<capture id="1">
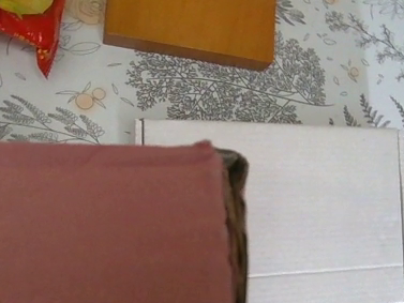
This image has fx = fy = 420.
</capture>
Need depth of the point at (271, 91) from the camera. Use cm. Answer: About 32.6 centimeters from the camera.
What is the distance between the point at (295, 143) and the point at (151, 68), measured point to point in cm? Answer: Looks like 11.2 centimeters.
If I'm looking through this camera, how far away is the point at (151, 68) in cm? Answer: The point at (151, 68) sits about 29.8 centimeters away.
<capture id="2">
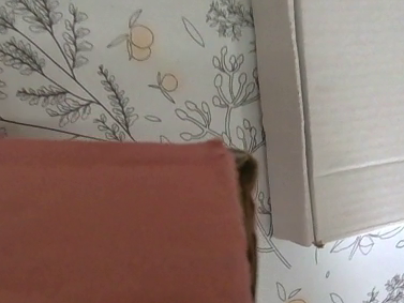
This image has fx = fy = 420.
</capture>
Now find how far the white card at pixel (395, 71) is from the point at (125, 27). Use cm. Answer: Straight line: 10.8 centimeters.
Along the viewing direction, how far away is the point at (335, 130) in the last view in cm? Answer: Looks like 16.4 centimeters.
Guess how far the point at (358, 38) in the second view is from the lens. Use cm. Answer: Depth: 16.6 centimeters.
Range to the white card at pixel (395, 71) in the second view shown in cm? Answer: The depth is 17.3 centimeters.
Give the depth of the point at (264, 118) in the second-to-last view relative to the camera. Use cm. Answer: The point at (264, 118) in the second-to-last view sits about 32.0 centimeters away.
